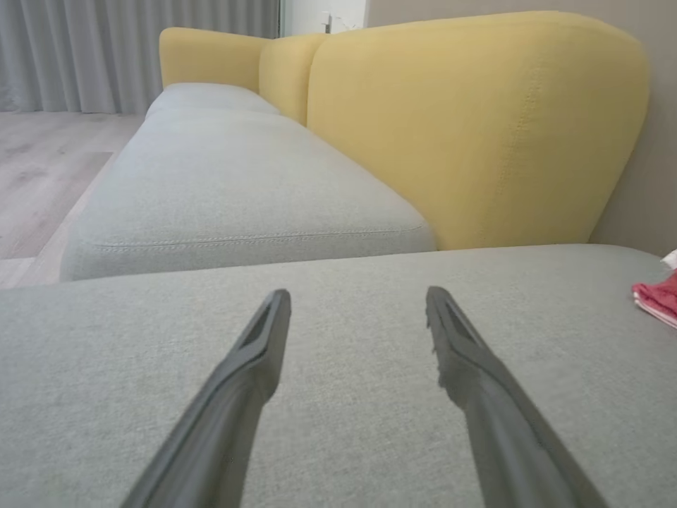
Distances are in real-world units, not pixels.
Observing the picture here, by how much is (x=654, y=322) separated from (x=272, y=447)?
0.356m

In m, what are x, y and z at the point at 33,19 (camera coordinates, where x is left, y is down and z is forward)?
(2.318, -1.786, 2.638)

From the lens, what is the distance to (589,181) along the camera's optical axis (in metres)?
0.570

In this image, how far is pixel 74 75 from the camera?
288.3 centimetres

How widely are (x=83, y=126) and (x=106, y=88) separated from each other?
688 millimetres

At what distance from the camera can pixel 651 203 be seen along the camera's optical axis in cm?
58.9

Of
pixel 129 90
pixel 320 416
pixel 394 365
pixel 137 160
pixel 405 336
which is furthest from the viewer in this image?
pixel 129 90

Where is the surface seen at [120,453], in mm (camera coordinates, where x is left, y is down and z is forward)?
(103, 94, 159)

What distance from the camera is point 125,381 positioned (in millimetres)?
197

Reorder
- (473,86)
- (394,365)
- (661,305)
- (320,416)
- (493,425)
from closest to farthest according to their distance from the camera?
(493,425), (320,416), (394,365), (661,305), (473,86)

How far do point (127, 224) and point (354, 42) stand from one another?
0.879 m

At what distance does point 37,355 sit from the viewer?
21.2 cm

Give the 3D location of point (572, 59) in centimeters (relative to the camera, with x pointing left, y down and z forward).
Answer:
(-33.1, -27.6, 47.0)

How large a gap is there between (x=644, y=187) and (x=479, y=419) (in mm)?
767

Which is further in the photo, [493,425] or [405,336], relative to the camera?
[405,336]

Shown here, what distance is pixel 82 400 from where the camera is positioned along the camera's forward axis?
0.184 m

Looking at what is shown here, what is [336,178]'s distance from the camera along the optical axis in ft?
2.219

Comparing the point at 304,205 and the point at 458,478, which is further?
the point at 304,205

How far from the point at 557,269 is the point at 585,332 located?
13.9cm

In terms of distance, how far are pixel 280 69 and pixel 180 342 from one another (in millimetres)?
1873

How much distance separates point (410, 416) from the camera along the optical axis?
18.7 centimetres

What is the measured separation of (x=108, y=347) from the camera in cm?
22.1

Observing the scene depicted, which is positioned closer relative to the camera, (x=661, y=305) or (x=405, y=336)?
(x=405, y=336)
